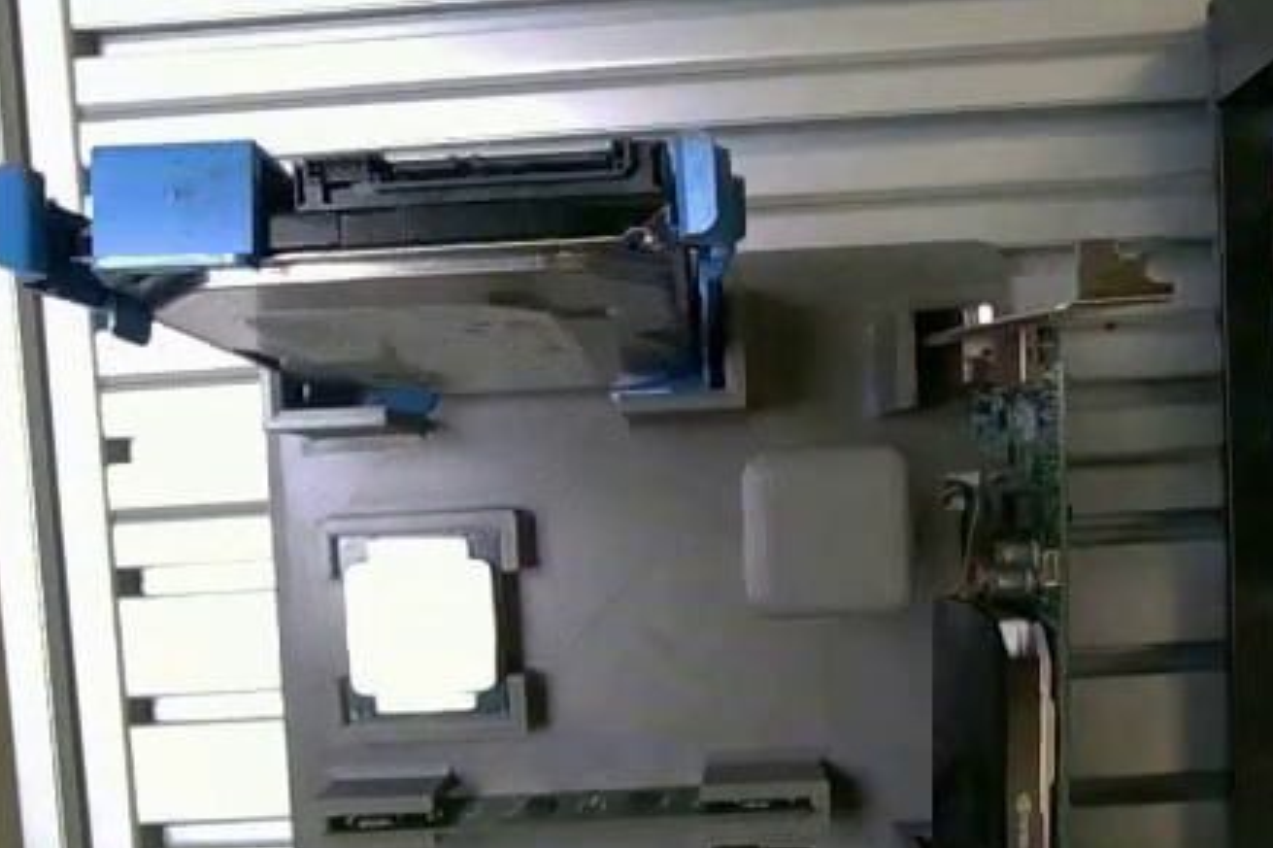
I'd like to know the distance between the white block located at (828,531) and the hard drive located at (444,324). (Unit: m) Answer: approximately 0.091 m
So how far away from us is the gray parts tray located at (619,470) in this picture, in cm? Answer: approximately 33.5 cm
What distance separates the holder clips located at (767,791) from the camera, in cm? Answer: approximately 31.9 cm
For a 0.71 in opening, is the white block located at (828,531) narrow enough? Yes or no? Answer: no
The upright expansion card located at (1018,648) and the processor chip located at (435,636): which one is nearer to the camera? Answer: the upright expansion card
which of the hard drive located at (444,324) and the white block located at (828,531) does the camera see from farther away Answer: the hard drive
